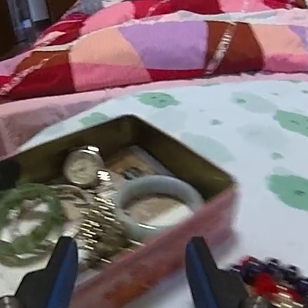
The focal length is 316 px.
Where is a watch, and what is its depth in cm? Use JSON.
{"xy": [84, 167], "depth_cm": 28.8}
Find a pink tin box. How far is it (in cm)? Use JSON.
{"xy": [162, 272], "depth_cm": 19.8}
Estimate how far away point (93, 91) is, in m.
0.858
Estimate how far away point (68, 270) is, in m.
0.103
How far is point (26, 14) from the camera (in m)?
4.172
